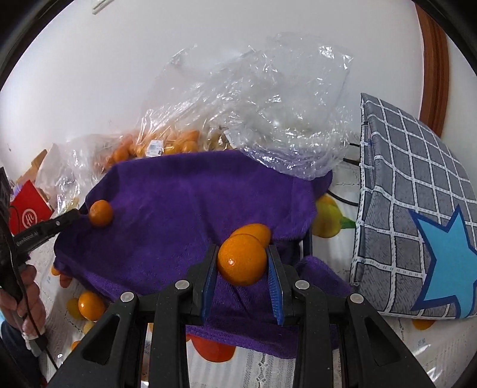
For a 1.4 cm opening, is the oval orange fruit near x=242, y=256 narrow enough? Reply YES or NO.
NO

